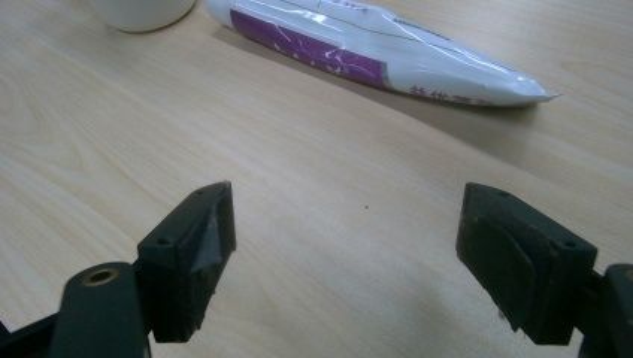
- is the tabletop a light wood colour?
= Yes, it's a pale wood-grain surface.
- Length of the straight line joining the spot at pixel (372, 224) and the spot at pixel (48, 230)? I need it in cm.
= 15.0
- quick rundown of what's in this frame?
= Two dark gripper fingers are open over a light wood table, with a white and purple plastic package and the base of a white round object near the top.
- Checking: how far is the spot at pixel (523, 103) from my camera right now? I need it in cm.
= 14.3
- I need the actual distance from the spot at pixel (523, 151) to the toothpaste tube located at (373, 51), not the on-screen one. I need it in cm.
= 8.7
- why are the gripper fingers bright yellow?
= They aren't yellow, they're black or very dark.
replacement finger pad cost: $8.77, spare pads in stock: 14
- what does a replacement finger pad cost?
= $8.77
